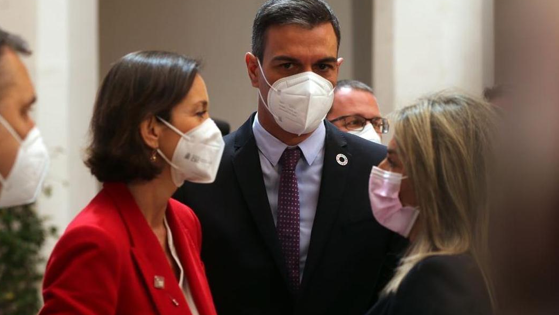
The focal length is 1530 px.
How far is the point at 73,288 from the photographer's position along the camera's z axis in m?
3.63

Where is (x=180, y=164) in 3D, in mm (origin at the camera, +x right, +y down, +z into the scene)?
(-278, 19, 4291)

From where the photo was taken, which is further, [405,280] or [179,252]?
[179,252]

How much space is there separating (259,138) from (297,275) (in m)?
0.64

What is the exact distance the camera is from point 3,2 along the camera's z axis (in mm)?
10766

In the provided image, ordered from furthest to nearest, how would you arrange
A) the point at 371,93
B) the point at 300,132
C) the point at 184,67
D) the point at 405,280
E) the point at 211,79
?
the point at 211,79
the point at 371,93
the point at 300,132
the point at 184,67
the point at 405,280

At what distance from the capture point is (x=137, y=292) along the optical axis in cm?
384

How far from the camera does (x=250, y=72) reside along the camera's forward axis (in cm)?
579

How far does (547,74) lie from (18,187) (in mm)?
2028

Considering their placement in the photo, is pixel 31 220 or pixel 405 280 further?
pixel 31 220

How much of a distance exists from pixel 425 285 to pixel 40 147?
36.1 inches

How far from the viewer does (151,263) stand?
398 cm

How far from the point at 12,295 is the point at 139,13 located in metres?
5.45

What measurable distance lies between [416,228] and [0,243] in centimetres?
677

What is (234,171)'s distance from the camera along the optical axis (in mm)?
5300

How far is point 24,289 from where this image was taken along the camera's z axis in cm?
1055

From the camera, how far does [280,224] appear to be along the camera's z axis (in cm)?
509

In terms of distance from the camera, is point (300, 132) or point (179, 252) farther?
point (300, 132)

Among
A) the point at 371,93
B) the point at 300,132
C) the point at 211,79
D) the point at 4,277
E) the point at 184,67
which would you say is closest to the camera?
the point at 184,67

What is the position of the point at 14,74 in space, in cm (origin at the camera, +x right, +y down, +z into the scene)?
(-53, -17, 308)

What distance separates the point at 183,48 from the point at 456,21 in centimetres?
410

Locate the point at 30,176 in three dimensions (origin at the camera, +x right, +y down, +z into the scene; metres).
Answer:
(-0.53, 0.04, 3.25)

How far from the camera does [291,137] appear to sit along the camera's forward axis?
5.38 m
